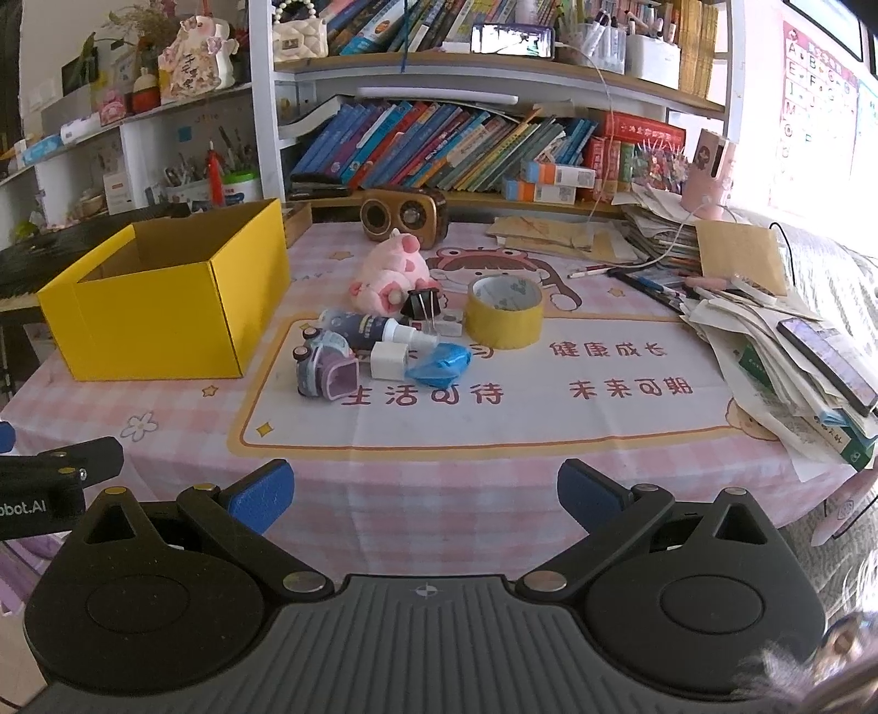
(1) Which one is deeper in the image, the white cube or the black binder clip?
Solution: the black binder clip
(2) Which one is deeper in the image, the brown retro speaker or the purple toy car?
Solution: the brown retro speaker
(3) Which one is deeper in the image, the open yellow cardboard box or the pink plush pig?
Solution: the pink plush pig
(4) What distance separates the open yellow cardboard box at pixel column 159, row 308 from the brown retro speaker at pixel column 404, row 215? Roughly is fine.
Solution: approx. 0.38m
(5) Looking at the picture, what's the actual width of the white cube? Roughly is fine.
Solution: approx. 0.03m
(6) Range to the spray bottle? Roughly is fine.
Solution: approx. 0.37m
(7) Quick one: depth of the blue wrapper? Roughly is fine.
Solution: approx. 0.33m
